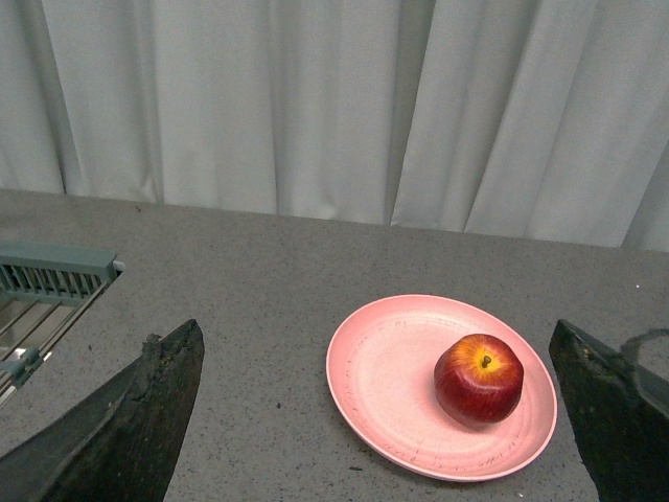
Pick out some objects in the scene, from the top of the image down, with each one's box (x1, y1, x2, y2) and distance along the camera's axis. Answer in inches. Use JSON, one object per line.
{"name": "white curtain", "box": [0, 0, 669, 251], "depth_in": 23.4}
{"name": "gray dish rack", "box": [0, 242, 122, 407], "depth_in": 25.1}
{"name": "pink plate", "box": [326, 295, 557, 482], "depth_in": 18.1}
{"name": "red apple", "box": [434, 334, 524, 427], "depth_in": 14.2}

